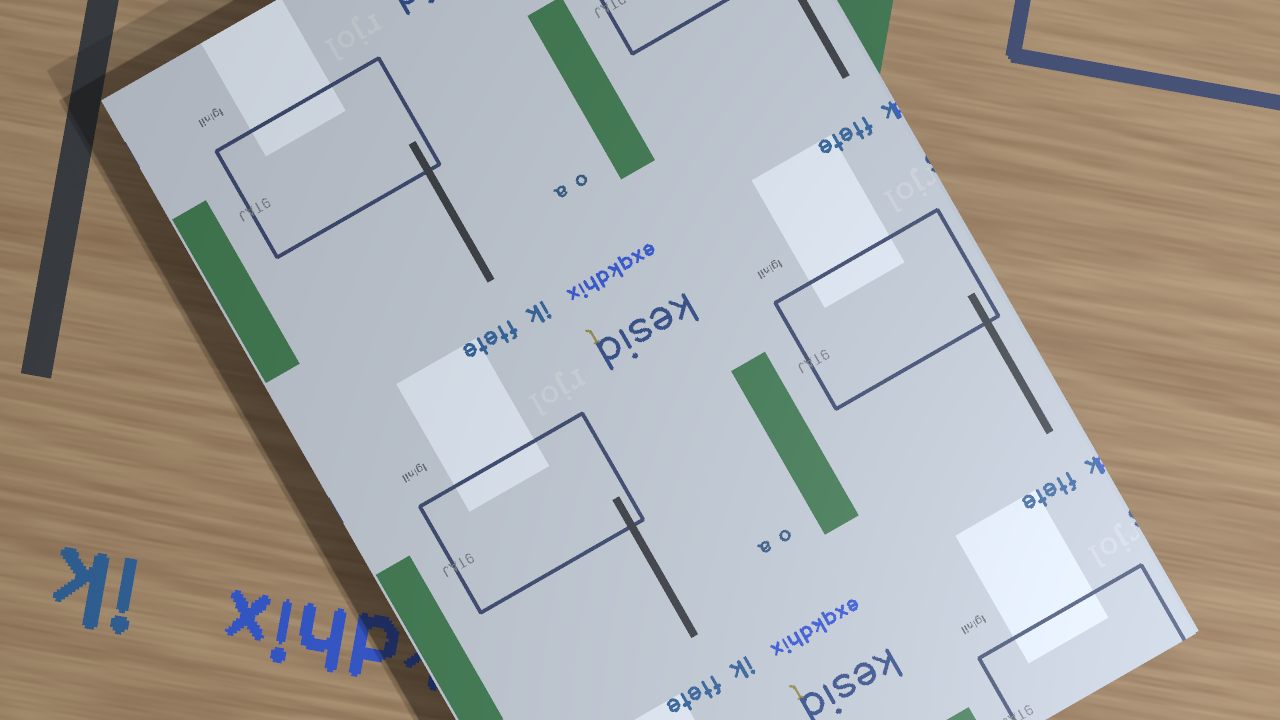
Relative to the camera, pixel [515, 653] sits at a depth of 18.7 in.
As the crow flies, pixel [163, 96] to pixel [580, 694] is 6.3 in.
In camera coordinates, pixel [388, 267] has a depth of 18.7 in.
The distance from the camera to pixel [487, 274] is 18.7 in.
In this image, the depth of pixel [163, 96] is roughly 18.8 in.
